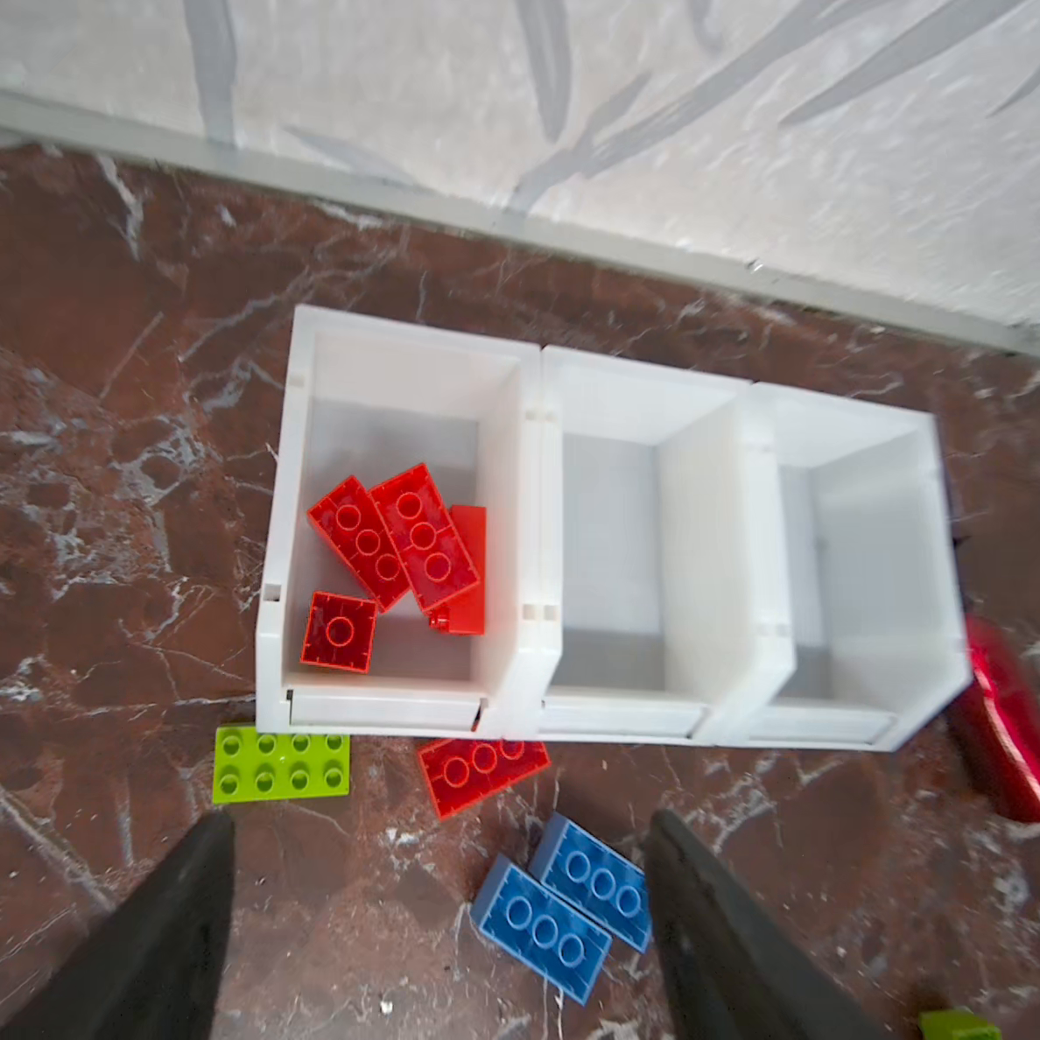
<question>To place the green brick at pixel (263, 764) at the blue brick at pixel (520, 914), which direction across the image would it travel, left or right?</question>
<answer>right</answer>
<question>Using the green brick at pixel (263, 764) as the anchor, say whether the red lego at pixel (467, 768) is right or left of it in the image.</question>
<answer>right</answer>
